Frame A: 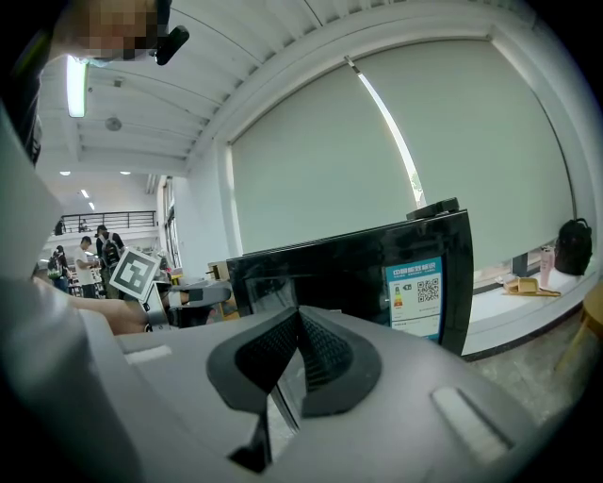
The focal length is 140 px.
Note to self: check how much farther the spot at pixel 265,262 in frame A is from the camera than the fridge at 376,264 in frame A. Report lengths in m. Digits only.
0.07
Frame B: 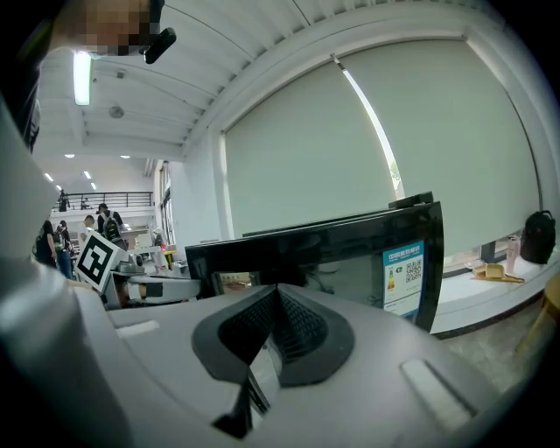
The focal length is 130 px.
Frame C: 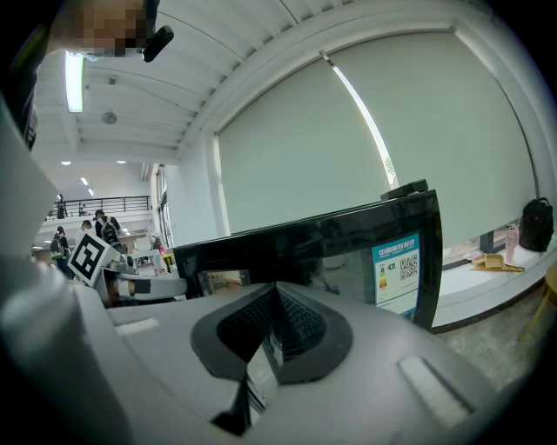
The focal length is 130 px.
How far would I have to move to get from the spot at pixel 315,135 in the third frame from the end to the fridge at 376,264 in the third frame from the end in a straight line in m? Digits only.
1.38
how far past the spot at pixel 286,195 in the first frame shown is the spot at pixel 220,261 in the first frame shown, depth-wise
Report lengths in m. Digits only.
0.37
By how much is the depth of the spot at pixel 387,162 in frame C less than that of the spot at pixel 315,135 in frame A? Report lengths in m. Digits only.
0.36
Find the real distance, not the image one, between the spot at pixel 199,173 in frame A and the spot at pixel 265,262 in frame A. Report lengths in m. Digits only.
2.67
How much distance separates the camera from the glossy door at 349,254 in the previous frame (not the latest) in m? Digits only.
0.14
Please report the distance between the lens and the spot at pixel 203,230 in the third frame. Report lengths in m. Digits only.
1.91
